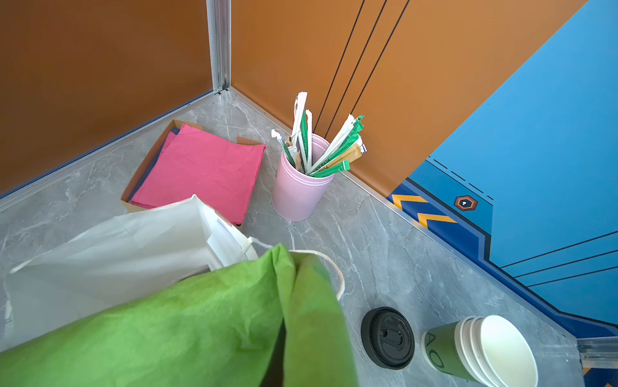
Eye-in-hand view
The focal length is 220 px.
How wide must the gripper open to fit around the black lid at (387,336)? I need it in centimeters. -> My estimate is 8.9 cm.
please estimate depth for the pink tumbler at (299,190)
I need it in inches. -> I'd estimate 15.9 in.
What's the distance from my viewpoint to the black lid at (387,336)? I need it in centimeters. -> Around 37.7 cm.
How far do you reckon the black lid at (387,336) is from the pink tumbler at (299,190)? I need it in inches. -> Approximately 11.2 in.
